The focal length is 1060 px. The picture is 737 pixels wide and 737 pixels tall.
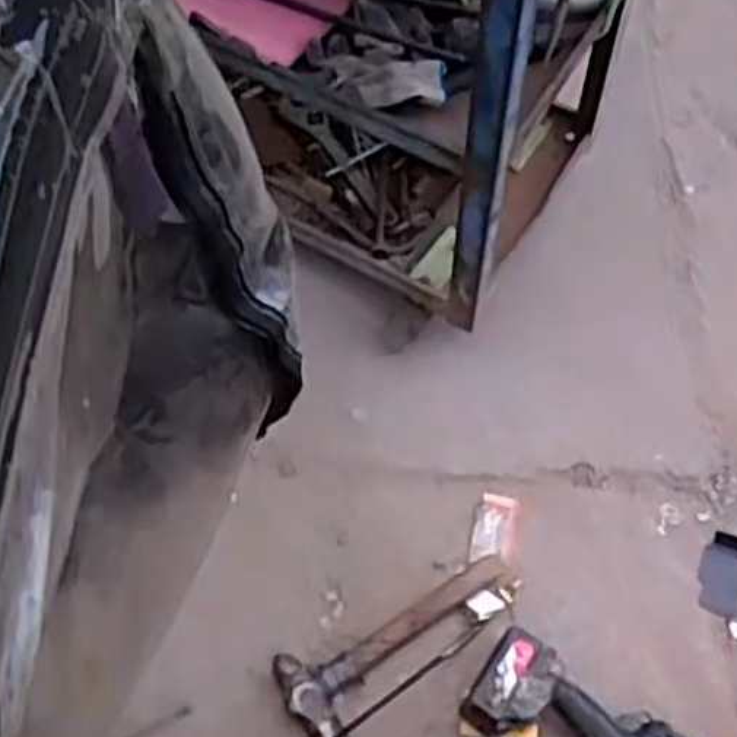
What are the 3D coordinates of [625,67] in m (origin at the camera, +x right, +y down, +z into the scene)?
(0.379, -0.443, 1.512)

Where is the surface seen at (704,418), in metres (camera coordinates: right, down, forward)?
(0.445, 0.064, 1.404)

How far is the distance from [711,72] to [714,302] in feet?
1.299

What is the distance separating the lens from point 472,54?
1132mm

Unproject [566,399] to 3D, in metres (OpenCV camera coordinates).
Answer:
(0.260, 0.039, 1.387)

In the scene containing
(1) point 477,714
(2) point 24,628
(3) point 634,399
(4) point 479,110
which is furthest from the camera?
(3) point 634,399

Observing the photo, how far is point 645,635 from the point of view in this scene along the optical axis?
1273 millimetres

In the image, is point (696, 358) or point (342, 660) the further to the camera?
point (696, 358)

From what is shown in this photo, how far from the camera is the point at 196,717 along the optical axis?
1.202 metres

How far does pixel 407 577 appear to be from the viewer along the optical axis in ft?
4.277

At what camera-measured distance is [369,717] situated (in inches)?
46.71

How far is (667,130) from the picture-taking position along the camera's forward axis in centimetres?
154.4

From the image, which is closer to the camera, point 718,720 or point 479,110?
point 479,110

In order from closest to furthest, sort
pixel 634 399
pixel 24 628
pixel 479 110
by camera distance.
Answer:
1. pixel 24 628
2. pixel 479 110
3. pixel 634 399

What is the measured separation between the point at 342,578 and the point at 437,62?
61.4 cm

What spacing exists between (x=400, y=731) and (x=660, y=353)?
59.5 centimetres

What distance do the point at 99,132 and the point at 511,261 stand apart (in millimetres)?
1151

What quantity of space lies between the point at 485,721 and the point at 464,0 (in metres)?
0.788

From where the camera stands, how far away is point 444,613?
1.262 meters

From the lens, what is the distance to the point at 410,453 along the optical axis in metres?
1.339

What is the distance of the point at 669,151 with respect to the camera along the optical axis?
1.533 metres

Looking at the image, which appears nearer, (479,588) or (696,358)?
(479,588)

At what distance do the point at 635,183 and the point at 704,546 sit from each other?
20.25 inches
